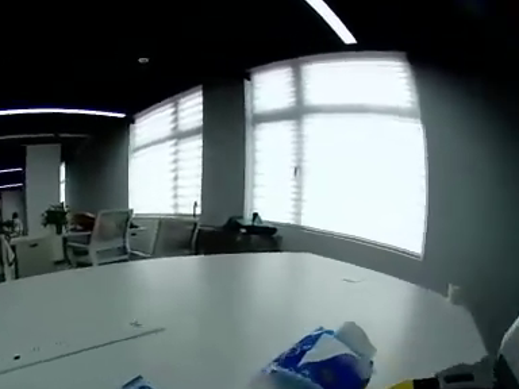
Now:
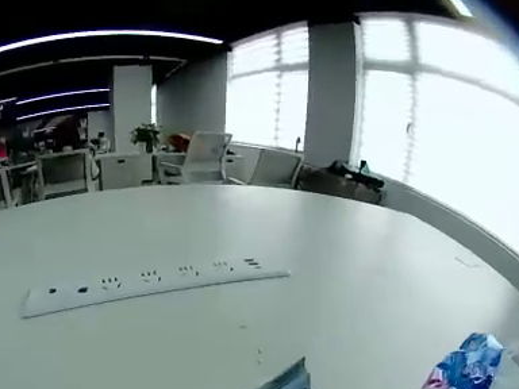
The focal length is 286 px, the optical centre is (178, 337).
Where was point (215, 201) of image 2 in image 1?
[120, 278]
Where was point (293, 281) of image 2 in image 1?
[169, 332]
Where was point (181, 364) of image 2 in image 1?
out of view
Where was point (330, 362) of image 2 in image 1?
[192, 377]
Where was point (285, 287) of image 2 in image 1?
[162, 336]
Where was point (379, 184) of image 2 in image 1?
[272, 231]
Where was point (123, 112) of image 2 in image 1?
[35, 192]
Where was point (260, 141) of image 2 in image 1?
[160, 210]
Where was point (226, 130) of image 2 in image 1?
[128, 203]
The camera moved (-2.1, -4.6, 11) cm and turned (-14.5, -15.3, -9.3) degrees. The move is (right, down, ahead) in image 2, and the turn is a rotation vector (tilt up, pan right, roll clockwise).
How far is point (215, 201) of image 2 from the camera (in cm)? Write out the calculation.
Match in image 1: (120, 278)
Lens distortion: too large to triangulate
Estimated depth ~ 59.5 cm
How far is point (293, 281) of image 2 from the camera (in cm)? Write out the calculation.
Match in image 1: (169, 332)
Lens distortion: too large to triangulate
Estimated depth ~ 30.7 cm
